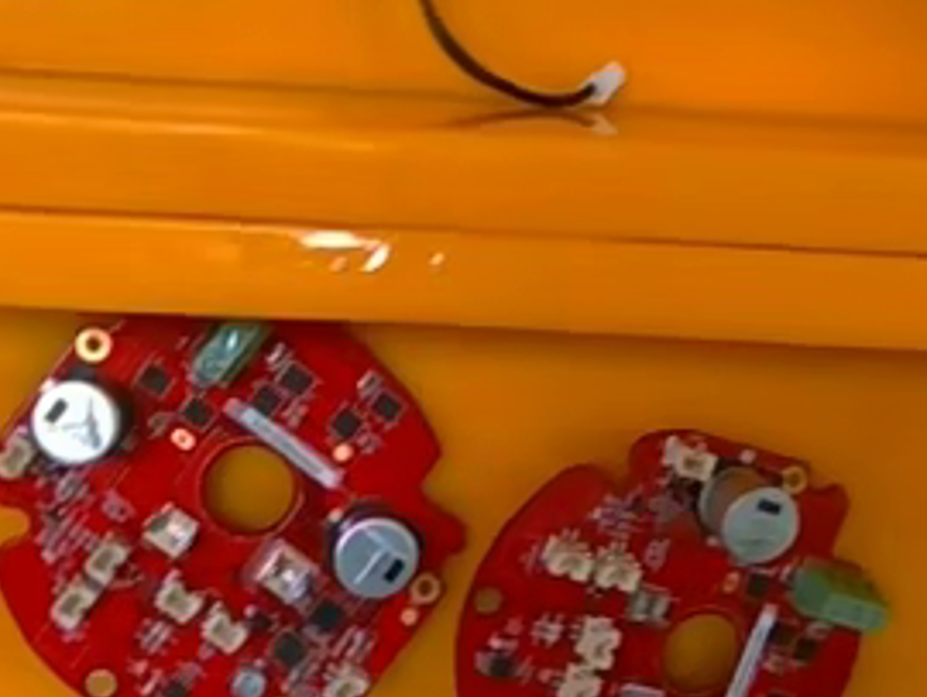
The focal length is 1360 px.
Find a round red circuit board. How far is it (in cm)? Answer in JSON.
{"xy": [128, 581], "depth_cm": 27.3}
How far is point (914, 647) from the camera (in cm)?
30.2
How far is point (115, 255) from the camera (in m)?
0.208
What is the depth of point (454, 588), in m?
0.290
